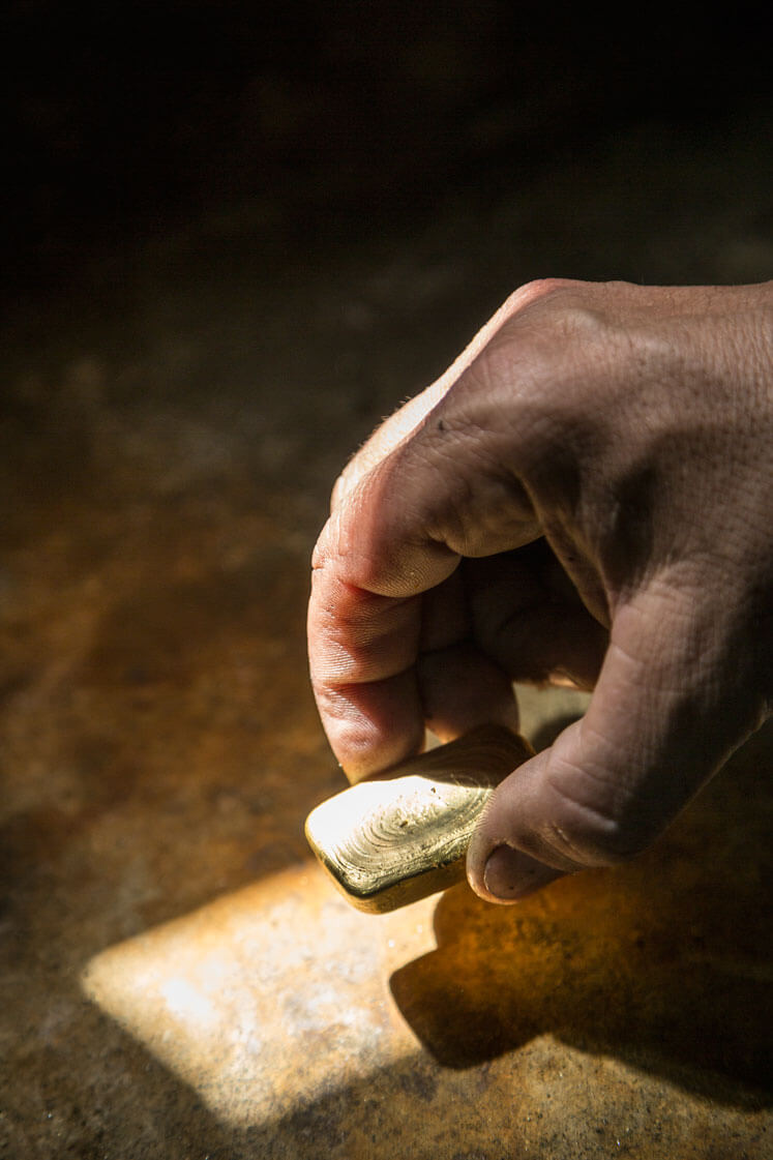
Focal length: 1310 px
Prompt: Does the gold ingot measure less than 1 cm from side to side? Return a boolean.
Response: false

